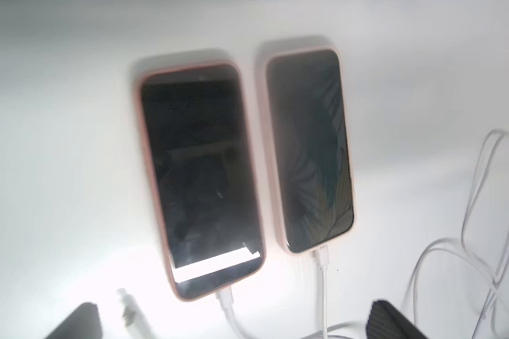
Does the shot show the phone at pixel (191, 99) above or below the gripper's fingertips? Above
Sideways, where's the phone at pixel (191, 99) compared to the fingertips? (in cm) Left: 2.8 centimetres
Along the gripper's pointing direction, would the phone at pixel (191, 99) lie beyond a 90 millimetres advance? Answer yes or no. Yes
